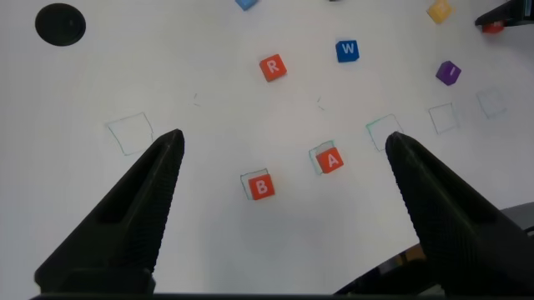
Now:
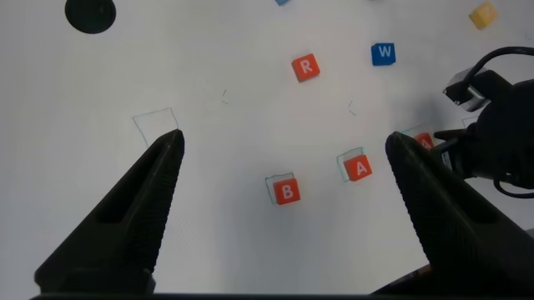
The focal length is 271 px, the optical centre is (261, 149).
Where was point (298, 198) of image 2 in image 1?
[272, 193]
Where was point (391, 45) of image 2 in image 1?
[354, 42]
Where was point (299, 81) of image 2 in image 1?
[268, 80]
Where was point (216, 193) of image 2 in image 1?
[192, 193]
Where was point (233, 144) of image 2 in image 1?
[206, 144]
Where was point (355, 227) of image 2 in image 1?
[331, 218]
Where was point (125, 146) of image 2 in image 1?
[100, 152]
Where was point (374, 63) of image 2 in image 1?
[339, 60]
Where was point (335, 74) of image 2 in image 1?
[301, 72]
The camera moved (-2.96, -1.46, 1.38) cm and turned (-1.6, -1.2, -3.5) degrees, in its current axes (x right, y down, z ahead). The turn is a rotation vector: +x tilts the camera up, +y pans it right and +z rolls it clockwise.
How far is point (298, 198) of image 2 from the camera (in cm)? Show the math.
In image 1: (272, 193)
Lens distortion: small
Corrected for the turn = (272, 193) rotated by (1.6, 1.2, 3.5) degrees = (275, 186)
Shift in x = 275 - 298 = -23 px
Pixels from centre = 275 - 261 = 14 px
Depth = (focal length * move right - pixels from centre * move ahead) / shift = (271 * (-2.96) - 14 * 1.38) / (-23) = (-802.16 - 19.32) / (-23) = -821.48 / (-23) = 35.7 cm
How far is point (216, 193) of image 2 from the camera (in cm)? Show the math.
In image 1: (192, 193)
Lens distortion: small
Corrected for the turn = (192, 193) rotated by (1.6, 1.2, 3.5) degrees = (196, 181)
Shift in x = 196 - 216 = -20 px
Pixels from centre = 196 - 261 = -65 px
Depth = (focal length * move right - pixels from centre * move ahead) / shift = (271 * (-2.96) - (-65) * 1.38) / (-20) = (-802.16 - (-89.7)) / (-20) = -712.46 / (-20) = 35.6 cm
